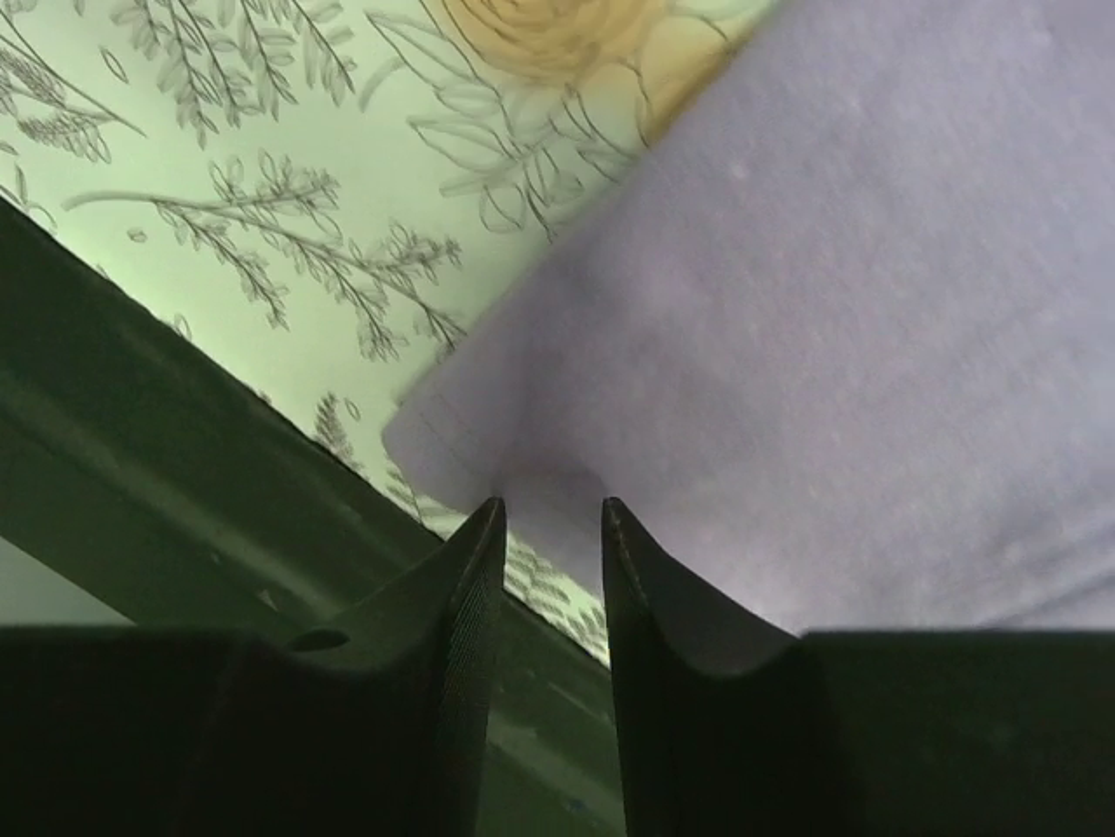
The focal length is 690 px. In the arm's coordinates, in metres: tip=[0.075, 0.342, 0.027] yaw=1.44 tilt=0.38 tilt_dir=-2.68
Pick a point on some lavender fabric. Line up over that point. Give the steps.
Lavender fabric: pixel (823, 344)
Going straight down, the gripper lands at: (562, 485)
Gap right in the picture: about 0.049 m
Gap up in the picture: about 0.041 m
Picture right, in the arm's axes = (cos(yaw), sin(yaw)) = (cos(1.44), sin(1.44)) = (0.130, 0.991)
Picture up, in the arm's axes = (-sin(yaw), cos(yaw)) = (-0.991, 0.130)
Move = gap right * picture right + gap up * picture up = 0.049 * (0.130, 0.991) + 0.041 * (-0.991, 0.130) = (-0.034, 0.054) m
Goal = tip + move = (0.075, 0.342) + (-0.034, 0.054) = (0.041, 0.396) m
Distance to move = sqrt((-0.034)^2 + 0.054^2) = 0.064 m
Lined up before moving (within 0.02 m)? 0.064 >= 0.02, so no
